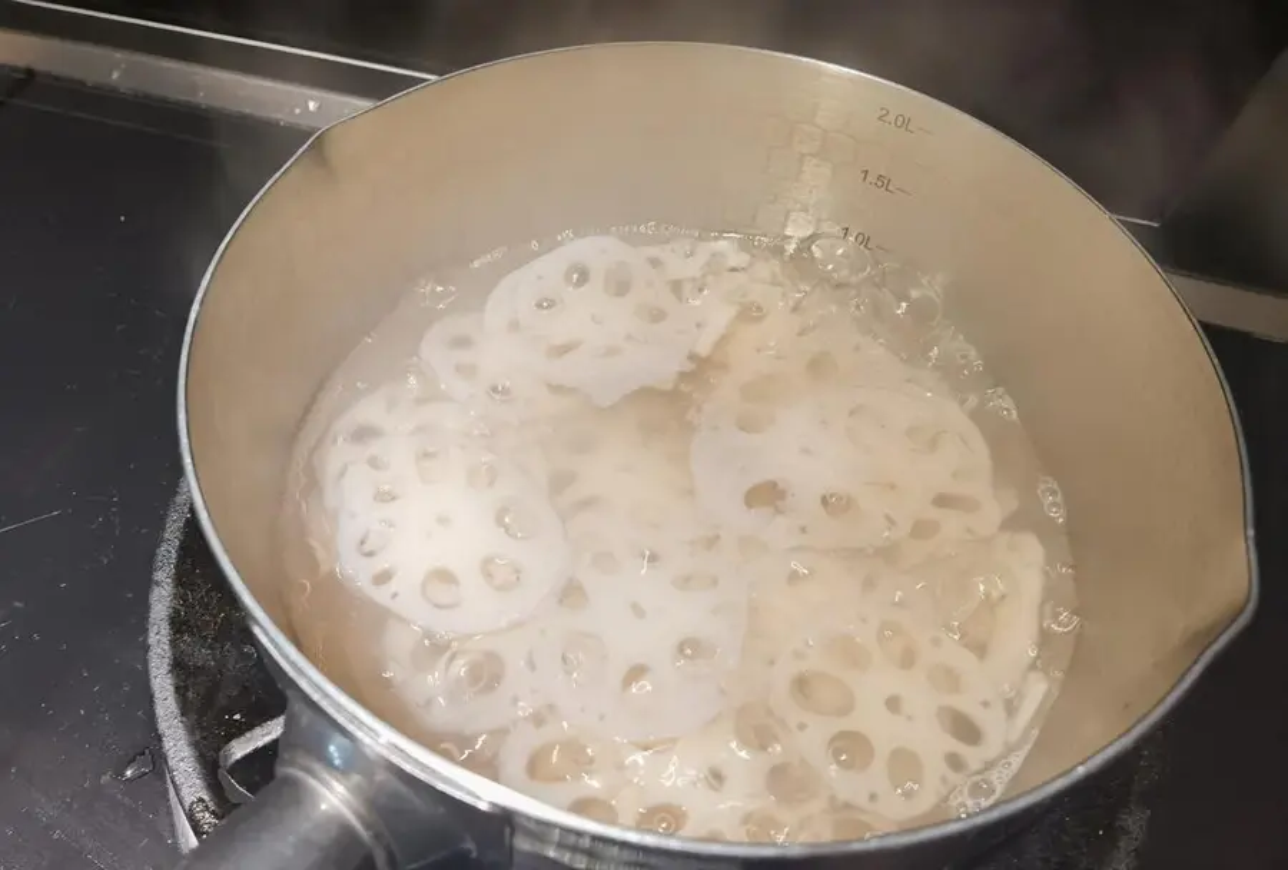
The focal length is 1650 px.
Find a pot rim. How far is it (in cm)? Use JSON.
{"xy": [650, 839], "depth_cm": 26.1}
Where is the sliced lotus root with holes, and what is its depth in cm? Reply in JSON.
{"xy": [837, 462], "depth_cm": 38.5}
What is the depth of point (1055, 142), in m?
0.417
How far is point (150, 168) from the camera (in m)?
0.444
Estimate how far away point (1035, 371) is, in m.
0.397
